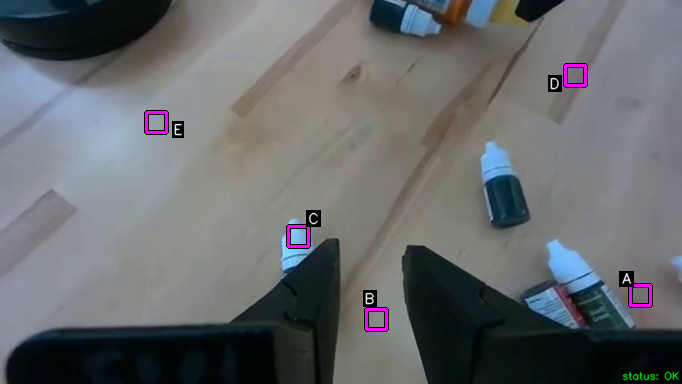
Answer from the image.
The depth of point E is 8.2 inches.
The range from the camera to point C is 6.7 inches.
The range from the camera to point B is 6.6 inches.
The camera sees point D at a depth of 9.1 inches.
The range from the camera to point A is 6.9 inches.
